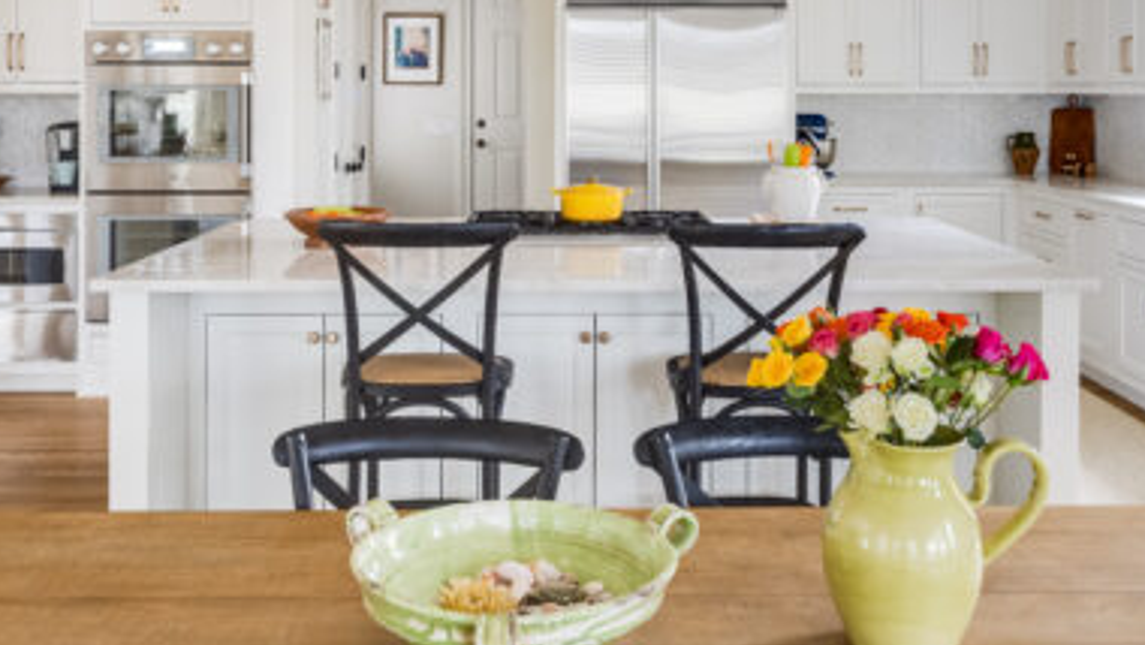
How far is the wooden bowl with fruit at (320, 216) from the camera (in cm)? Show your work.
Edge pixels: (284, 219), (388, 217)
True size ≈ 27.9 cm
Size in pixels = √((388 - 284)² + (219 - 217)²) = 104 px
Focal length ≈ 1280 px
Distance = focal length × true size / size in pixels = 1280 × 27.9 / 104 = 343.4 cm
